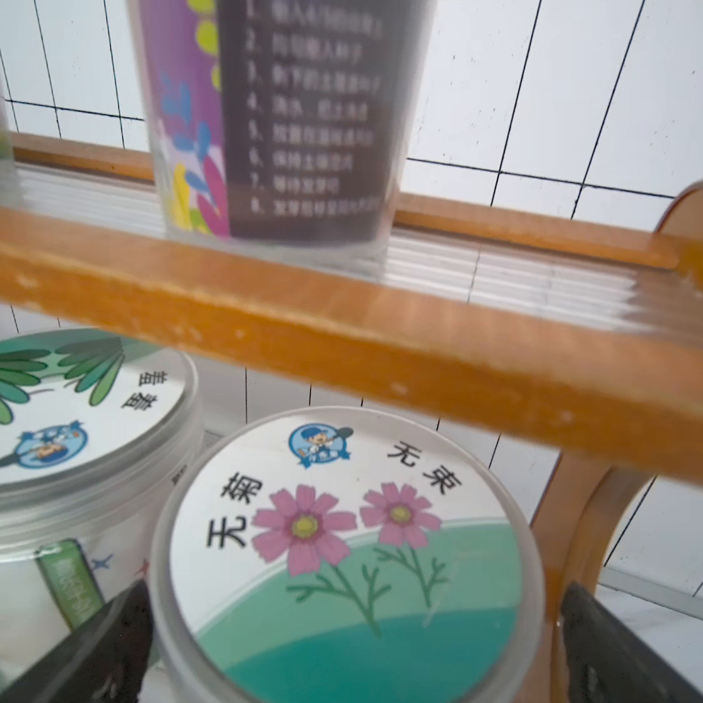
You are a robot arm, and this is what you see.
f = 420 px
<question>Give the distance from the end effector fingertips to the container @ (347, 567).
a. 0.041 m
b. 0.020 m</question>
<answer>b</answer>
